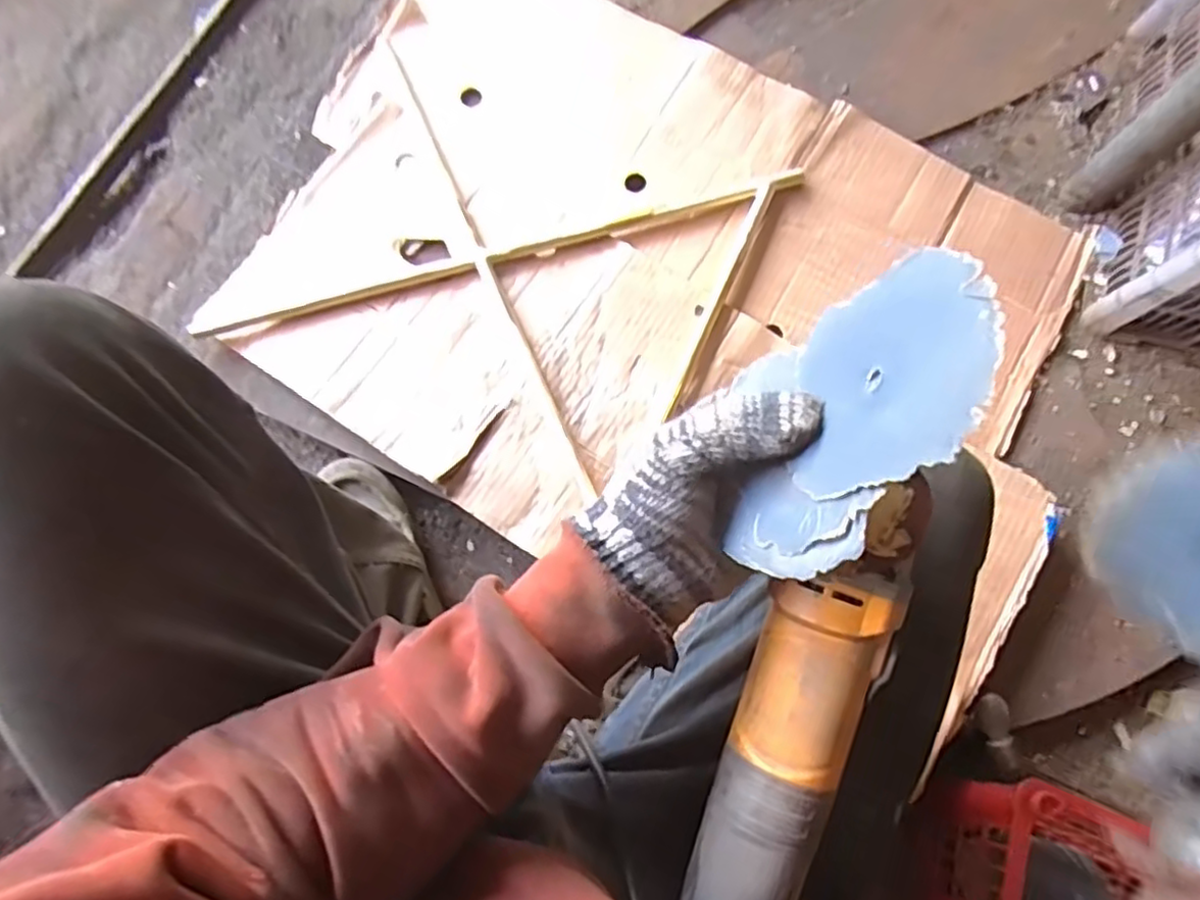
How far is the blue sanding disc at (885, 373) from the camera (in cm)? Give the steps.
Edges: (901, 258), (900, 481)
Real span ~ 8.6 cm
Apparent span = sqrt((901 - 900)**2 + (481 - 258)**2) = 223 px
Focal length ~ 660 px
Distance = focal length * real span / apparent span = 660 * 8.6 / 223 = 25.5 cm
